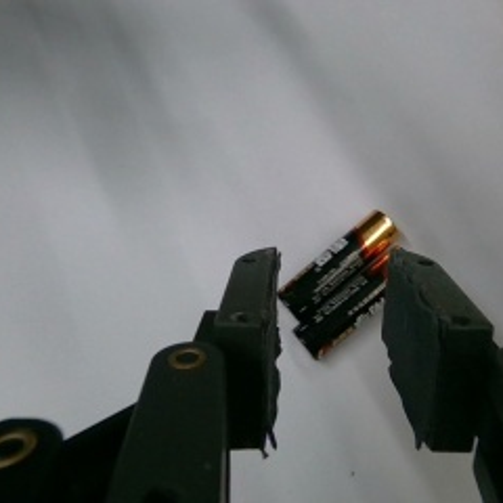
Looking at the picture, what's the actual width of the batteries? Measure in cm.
It's about 2.5 cm across.

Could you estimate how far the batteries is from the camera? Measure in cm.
The batteries sits about 15.9 cm away.

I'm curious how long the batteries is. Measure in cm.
Somewhere around 4.9 cm.

